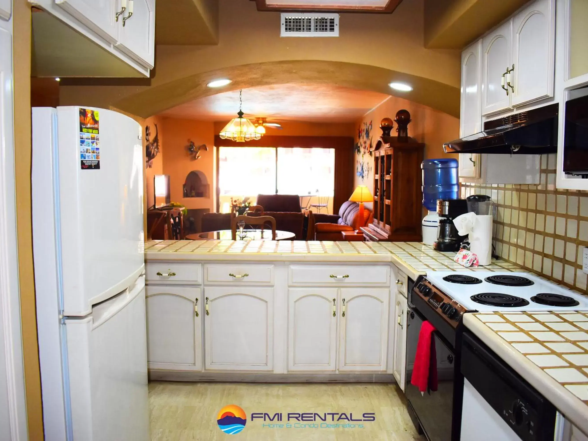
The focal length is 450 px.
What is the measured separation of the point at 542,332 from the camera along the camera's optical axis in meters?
1.46

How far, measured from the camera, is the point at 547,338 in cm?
141

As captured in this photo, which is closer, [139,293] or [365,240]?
[139,293]

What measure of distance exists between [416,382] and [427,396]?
4.0 inches

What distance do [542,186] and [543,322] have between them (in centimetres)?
90

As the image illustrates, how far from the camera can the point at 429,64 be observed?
2926mm

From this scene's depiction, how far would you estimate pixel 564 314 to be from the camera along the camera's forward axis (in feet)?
5.38

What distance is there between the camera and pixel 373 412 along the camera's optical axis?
264 centimetres

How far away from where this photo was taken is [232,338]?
289 centimetres

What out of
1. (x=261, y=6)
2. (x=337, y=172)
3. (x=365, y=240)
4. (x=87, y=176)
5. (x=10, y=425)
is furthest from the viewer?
(x=337, y=172)

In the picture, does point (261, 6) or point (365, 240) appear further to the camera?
point (365, 240)

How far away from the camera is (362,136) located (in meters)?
8.50

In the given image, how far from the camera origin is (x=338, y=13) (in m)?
2.79

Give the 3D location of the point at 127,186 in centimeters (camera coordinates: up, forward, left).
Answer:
(13, 177, 65)

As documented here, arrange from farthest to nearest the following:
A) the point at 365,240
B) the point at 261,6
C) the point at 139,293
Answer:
the point at 365,240 > the point at 261,6 > the point at 139,293

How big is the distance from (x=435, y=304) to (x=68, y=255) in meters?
1.44

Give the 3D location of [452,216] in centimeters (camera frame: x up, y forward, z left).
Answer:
(2, 283, -99)

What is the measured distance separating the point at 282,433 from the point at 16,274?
1.69 metres

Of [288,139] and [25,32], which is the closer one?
[25,32]

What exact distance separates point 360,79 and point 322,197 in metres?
7.06

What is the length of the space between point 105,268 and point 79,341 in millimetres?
261

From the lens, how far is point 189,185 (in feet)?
31.5

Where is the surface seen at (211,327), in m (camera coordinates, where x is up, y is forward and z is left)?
(-0.68, 2.89, 0.52)
